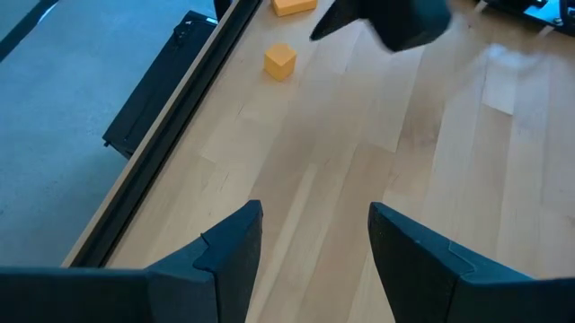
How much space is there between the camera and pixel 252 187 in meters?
0.329

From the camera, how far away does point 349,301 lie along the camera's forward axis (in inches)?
11.49

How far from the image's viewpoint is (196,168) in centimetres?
33.0

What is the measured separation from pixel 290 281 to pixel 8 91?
153.1 cm

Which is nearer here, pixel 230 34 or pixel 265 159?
pixel 265 159

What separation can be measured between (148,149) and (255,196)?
13.1 centimetres

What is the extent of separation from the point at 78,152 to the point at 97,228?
3.492 ft

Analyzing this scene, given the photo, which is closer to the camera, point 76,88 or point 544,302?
point 544,302

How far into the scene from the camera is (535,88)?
42.6 cm

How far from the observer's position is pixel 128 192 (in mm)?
305

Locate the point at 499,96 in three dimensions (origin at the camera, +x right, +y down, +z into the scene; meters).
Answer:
(0.301, -0.098, 0.414)

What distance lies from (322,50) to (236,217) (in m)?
0.375

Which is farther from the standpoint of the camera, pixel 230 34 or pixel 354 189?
pixel 230 34

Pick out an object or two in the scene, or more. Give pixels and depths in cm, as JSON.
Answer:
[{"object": "cube", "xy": [280, 61], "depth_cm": 36.1}]

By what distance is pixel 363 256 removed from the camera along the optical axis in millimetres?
311

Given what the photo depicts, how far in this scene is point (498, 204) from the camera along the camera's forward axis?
350 millimetres

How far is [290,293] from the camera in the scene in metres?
0.290

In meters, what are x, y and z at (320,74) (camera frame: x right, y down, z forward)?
(0.041, -0.123, 0.397)
